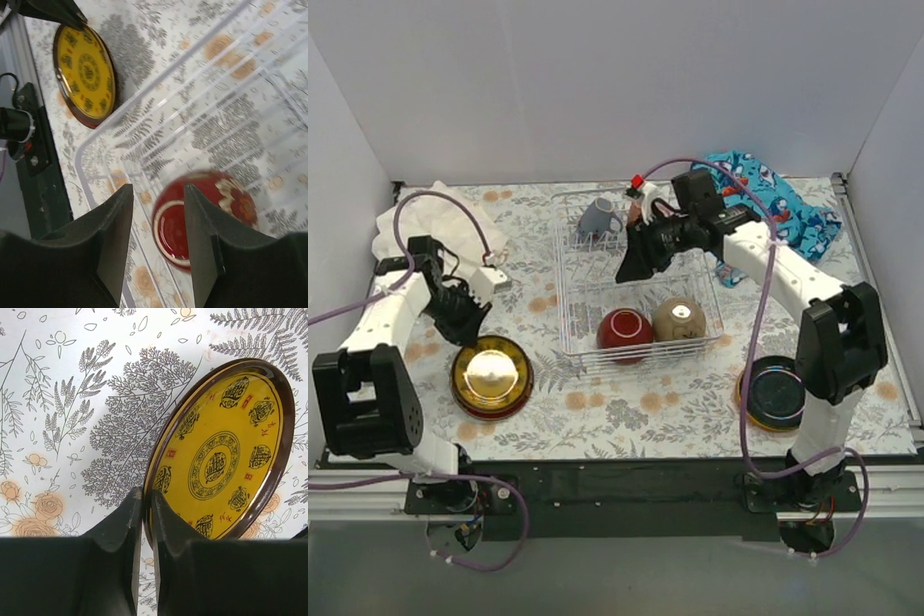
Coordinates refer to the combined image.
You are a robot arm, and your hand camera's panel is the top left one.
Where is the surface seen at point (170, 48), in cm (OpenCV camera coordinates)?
(2.5, -15.1, 36.1)

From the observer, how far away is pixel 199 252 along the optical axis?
0.293 feet

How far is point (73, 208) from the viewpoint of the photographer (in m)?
0.441

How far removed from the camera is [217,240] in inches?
2.74

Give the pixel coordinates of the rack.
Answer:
[103, 131]

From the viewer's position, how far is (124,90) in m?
0.402

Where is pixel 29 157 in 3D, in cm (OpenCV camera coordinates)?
(-25.6, 0.7, 52.1)

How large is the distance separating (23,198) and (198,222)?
527mm

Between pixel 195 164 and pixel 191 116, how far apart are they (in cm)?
6.4

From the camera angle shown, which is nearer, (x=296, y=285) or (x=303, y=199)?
(x=296, y=285)

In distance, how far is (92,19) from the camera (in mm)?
460

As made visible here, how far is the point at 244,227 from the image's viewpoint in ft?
0.271

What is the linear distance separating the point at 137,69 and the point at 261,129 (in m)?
0.210

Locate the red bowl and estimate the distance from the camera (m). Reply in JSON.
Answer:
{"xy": [227, 200], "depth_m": 0.233}

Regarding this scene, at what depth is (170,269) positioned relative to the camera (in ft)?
1.083

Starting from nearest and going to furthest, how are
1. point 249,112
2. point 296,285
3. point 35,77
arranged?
point 296,285
point 249,112
point 35,77

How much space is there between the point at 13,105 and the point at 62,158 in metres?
0.197

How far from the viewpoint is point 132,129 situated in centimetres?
38.6

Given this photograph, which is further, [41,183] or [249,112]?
[41,183]
